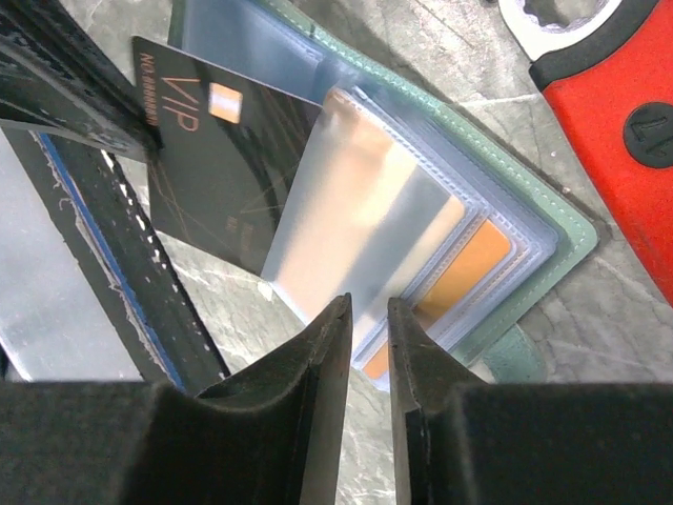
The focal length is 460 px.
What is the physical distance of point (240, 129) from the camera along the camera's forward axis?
0.14m

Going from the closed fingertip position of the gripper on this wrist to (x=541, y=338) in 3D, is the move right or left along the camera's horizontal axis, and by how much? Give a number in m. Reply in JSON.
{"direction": "right", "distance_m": 0.055}

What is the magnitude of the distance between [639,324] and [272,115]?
0.12 m

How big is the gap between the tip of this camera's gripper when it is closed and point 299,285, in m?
0.04

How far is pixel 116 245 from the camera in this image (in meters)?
0.31

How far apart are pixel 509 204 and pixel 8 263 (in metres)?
0.52

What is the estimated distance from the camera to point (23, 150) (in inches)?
13.38

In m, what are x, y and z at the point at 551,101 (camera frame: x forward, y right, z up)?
(0.103, 0.051, 0.036)

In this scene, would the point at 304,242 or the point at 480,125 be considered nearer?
the point at 480,125

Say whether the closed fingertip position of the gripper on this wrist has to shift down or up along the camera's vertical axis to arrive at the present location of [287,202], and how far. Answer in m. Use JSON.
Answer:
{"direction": "up", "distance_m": 0.035}

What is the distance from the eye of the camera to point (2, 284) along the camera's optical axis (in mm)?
537

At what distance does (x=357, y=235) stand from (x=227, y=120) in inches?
2.02

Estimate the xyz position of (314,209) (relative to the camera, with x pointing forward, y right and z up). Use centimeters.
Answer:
(15.2, -0.7, 1.4)

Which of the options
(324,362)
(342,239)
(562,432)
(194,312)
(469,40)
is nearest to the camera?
(562,432)

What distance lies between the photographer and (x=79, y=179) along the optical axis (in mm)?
312

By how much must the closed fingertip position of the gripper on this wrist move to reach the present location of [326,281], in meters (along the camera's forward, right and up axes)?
(0.015, -0.014, 0.008)

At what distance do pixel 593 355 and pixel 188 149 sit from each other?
141mm

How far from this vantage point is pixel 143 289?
313mm

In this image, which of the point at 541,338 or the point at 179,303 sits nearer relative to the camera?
the point at 541,338

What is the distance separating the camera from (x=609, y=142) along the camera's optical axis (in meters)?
0.10

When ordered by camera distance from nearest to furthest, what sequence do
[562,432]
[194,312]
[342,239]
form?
1. [562,432]
2. [342,239]
3. [194,312]

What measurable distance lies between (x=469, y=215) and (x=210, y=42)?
0.10m

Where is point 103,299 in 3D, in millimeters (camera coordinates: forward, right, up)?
(354, -170, -34)

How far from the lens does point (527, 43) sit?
0.335ft

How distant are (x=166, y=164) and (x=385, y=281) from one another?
0.271 ft

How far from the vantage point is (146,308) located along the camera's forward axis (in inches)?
12.62
